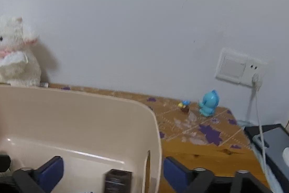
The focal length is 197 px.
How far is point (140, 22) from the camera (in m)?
0.465
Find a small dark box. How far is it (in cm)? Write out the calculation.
Pixel: (117, 188)
Opposite edges: (103, 185), (131, 189)
Apparent size = sqrt((131 - 103)^2 + (189 - 185)^2) = 28 px
Real size: about 3.6 cm
Depth = focal length * real size / apparent size = 197 * 3.6 / 28 = 25.3 cm
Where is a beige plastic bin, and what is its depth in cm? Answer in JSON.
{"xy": [55, 110], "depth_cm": 31.2}
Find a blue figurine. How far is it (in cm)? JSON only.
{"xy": [209, 104], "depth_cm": 47.6}
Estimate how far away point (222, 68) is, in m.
0.494
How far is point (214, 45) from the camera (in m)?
0.468
